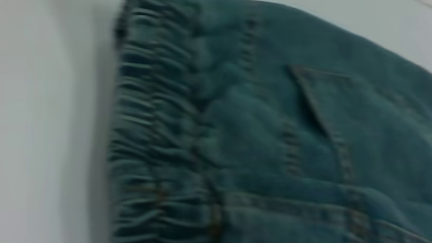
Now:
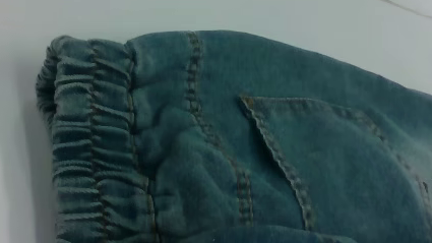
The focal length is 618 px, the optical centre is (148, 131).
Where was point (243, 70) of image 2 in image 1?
[295, 42]
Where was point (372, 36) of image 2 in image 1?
[417, 35]
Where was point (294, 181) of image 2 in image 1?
[337, 139]
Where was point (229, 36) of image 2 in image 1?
[285, 8]
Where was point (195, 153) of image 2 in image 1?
[248, 100]
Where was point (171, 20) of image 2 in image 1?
out of view
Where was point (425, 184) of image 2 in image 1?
out of view
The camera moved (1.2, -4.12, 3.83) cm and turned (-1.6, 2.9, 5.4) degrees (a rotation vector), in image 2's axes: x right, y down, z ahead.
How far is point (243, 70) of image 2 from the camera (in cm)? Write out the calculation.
Same point in image 1: (295, 42)
Lens distortion: small
Corrected for the turn = (295, 42) rotated by (1.6, -2.9, -5.4) degrees = (253, 13)
Disparity in y = 13 − 70 = -57 px
Pixels from centre = 13 − 131 = -118 px
Depth = (focal length × move down − pixels from centre × move ahead) / disparity = (618 × (-4.12) − (-118) × 3.83) / (-57) = (-2546.16 − (-451.94)) / (-57) = -2094.22 / (-57) = 36.7 cm
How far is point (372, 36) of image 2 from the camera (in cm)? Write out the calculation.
Same point in image 1: (417, 35)
Lens distortion: small
Corrected for the turn = (417, 35) rotated by (1.6, -2.9, -5.4) degrees = (371, -4)
Disparity in y = -4 − 36 = -40 px
Pixels from centre = -4 − 131 = -135 px
Depth = (focal length × move down − pixels from centre × move ahead) / disparity = (618 × (-4.12) − (-135) × 3.83) / (-40) = (-2546.16 − (-517.05)) / (-40) = -2029.11 / (-40) = 50.7 cm
